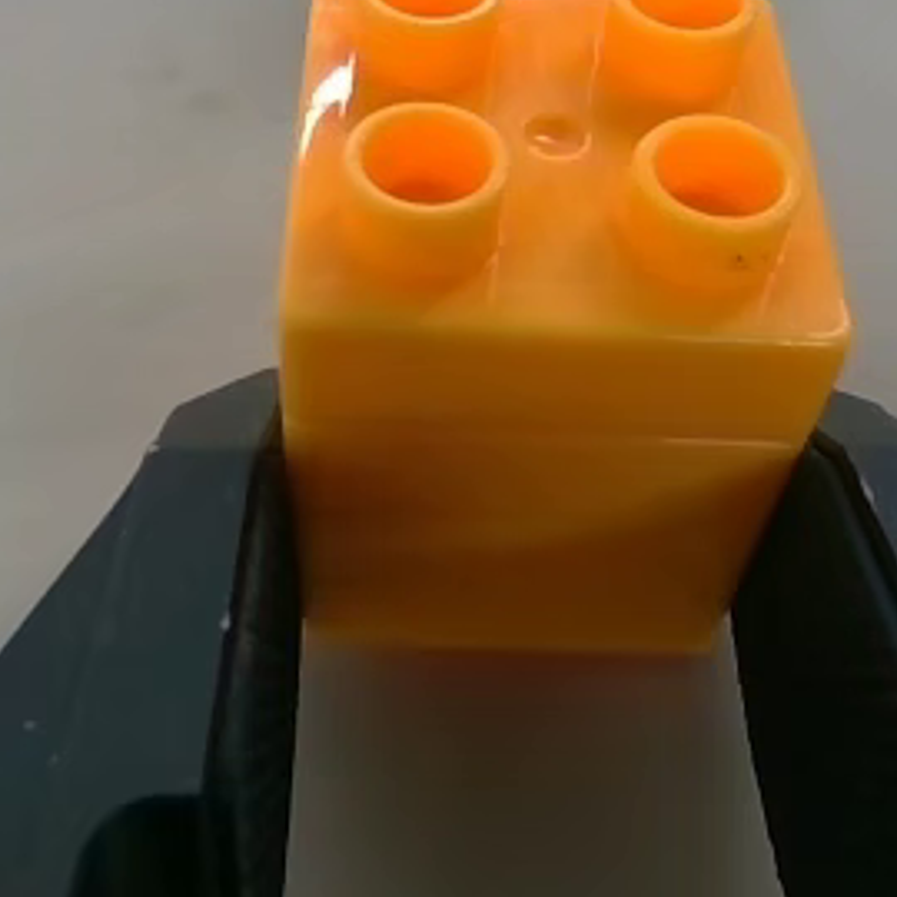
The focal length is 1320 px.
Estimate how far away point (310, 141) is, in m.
0.084
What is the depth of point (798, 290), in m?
0.076
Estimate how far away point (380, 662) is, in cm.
9.1
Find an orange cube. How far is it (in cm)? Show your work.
Pixel: (563, 307)
Endpoints: (280, 289), (841, 304)
Apparent span = √((841 − 280)² + (304 − 289)²) = 561 px
True span ≈ 3.2 cm
Depth = focal length × true span ÷ apparent span = 1320 × 3.2 ÷ 561 = 7.5 cm
